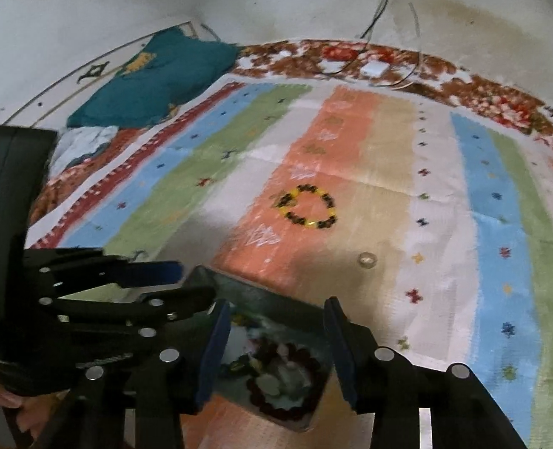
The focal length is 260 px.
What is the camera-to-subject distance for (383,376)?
2.50 inches

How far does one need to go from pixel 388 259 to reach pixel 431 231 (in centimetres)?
8.4

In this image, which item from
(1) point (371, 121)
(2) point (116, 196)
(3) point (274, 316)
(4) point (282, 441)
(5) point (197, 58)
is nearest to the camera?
(4) point (282, 441)

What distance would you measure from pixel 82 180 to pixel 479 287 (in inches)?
29.30

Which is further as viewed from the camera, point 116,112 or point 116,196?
point 116,112

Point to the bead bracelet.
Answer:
[309, 211]

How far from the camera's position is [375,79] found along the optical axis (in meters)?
0.688

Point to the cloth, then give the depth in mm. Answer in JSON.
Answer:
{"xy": [495, 263], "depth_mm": 254}

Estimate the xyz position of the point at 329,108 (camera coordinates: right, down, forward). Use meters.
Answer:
(0.121, -0.274, 0.562)

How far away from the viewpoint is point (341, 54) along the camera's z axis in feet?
2.671

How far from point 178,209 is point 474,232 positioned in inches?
17.10

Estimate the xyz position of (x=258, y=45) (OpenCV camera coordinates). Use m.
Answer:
(-0.080, -0.791, 0.953)

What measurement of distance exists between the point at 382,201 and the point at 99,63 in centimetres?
104.5

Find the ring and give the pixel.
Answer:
(366, 260)

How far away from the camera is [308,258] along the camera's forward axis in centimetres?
29.8

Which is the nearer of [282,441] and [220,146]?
[282,441]

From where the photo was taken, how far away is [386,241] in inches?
11.89

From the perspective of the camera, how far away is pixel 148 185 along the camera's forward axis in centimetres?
43.4

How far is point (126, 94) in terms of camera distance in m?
0.638

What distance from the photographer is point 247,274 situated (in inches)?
11.41

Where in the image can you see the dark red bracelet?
(282, 381)
